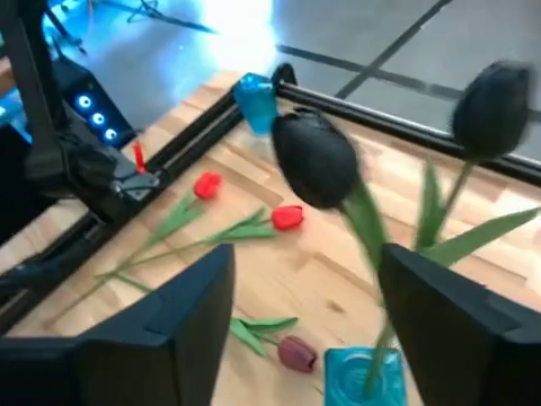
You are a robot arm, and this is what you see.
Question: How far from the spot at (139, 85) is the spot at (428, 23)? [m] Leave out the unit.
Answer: 2.10

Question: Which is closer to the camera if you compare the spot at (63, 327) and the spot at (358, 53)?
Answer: spot at (63, 327)

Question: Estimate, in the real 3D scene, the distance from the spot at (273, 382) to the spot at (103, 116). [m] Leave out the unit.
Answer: 2.12

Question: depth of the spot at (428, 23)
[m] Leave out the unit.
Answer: 2.23

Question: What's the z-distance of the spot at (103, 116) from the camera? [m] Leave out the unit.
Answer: 2.15

